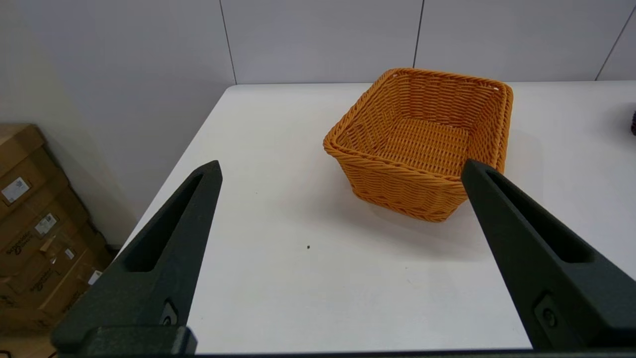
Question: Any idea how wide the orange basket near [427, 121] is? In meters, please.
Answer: 0.199 m

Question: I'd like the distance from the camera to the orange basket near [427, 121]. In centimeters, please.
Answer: 56.6 cm

